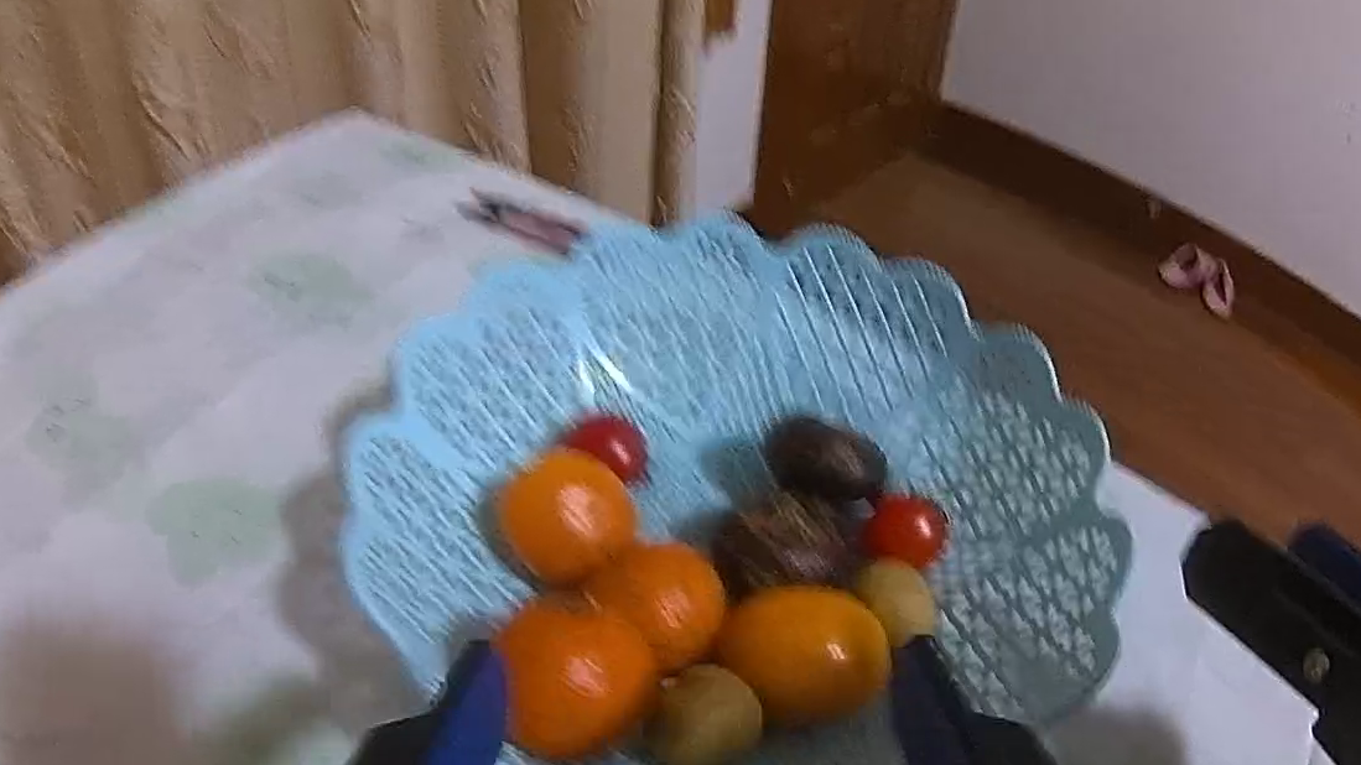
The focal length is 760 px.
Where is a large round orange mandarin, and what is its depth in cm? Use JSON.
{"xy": [566, 513], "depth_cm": 20.8}
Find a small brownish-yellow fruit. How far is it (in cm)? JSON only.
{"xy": [704, 724], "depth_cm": 17.0}
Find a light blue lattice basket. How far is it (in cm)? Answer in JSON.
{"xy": [710, 333], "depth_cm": 27.9}
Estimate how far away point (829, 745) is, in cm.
18.1
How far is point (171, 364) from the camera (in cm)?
29.1
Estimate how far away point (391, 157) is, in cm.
42.8
